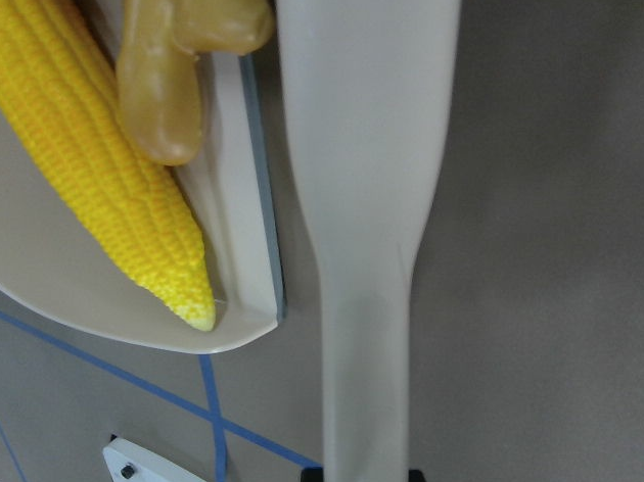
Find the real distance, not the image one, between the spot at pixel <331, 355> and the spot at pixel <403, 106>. Approx. 0.064 m.
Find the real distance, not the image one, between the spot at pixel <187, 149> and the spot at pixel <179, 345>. Approx. 0.101 m.
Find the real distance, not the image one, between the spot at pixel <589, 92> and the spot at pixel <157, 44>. Approx. 0.138 m.
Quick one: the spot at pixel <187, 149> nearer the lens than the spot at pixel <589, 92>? No.
